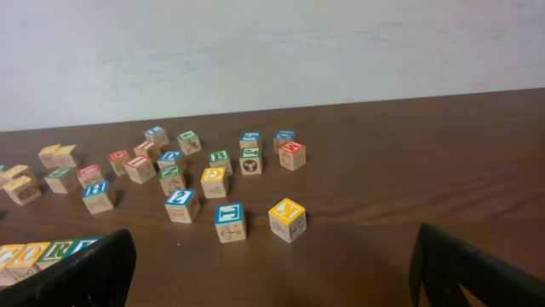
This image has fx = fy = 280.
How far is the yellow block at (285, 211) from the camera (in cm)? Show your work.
Actual size ≈ 2.7 cm
Edge pixels: (278, 218), (296, 203)
Size in pixels = √((296 − 278)² + (218 − 203)²) = 23 px
Distance = focal length × actual size ÷ size in pixels = 280 × 2.7 ÷ 23 = 32.9 cm
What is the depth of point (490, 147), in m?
0.406
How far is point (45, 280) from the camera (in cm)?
6.1
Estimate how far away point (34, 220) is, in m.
0.382
